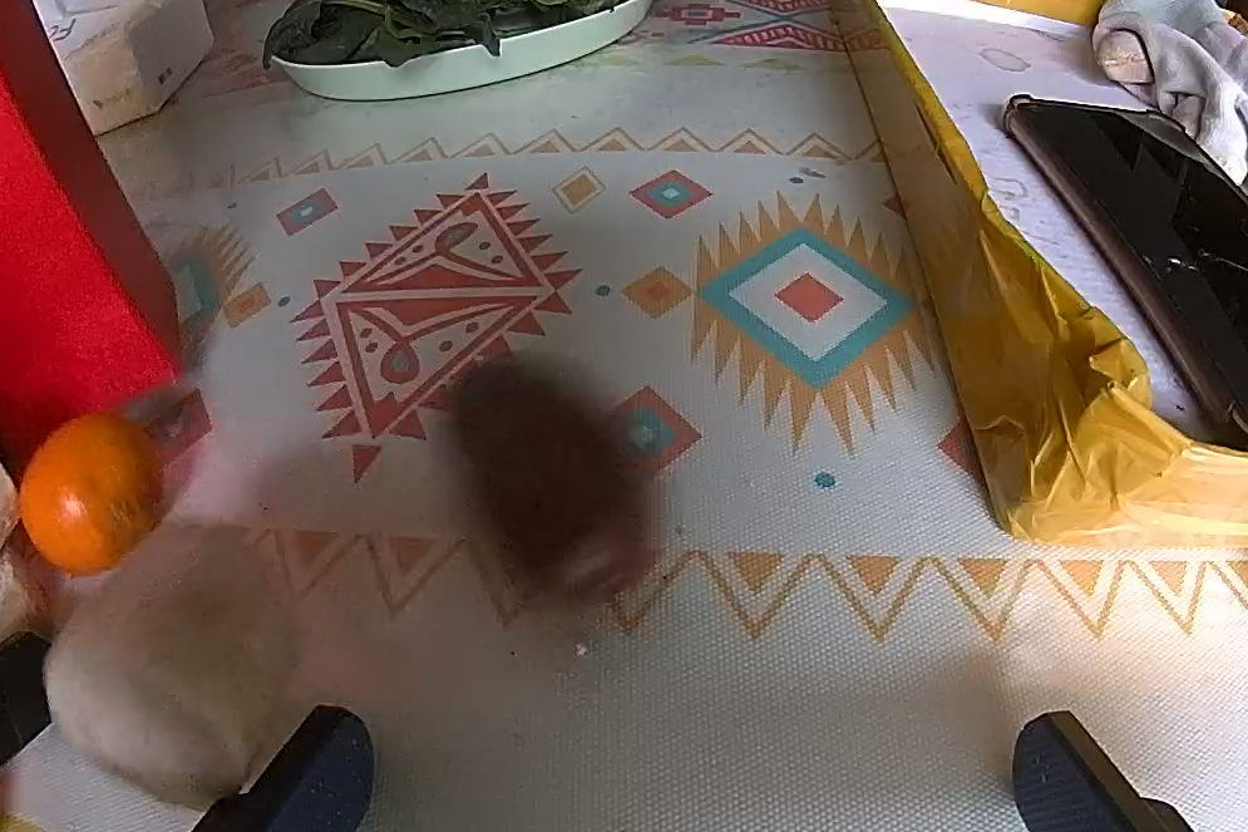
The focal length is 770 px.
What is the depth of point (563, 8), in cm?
22.7
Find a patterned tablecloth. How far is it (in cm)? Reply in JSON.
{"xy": [769, 756], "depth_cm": 11.3}
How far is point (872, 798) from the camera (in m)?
0.108
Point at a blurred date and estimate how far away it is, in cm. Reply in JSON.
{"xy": [551, 495], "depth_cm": 14.1}
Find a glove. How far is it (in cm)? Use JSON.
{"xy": [1219, 87], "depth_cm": 21.4}
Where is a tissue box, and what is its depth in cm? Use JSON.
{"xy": [122, 26], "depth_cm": 23.1}
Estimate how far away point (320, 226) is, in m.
0.199
